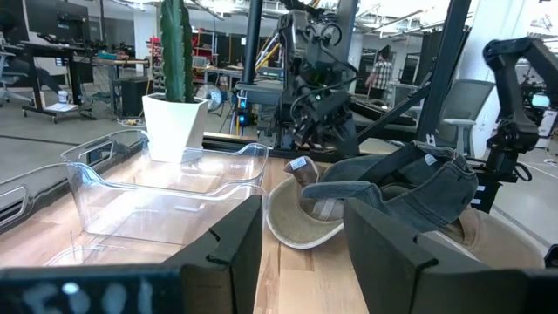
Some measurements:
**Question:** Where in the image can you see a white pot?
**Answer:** x=171, y=126

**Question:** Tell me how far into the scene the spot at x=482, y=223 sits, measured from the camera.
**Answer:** It's 41.2 cm away.

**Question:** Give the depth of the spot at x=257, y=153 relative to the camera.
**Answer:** Depth: 67.9 cm.

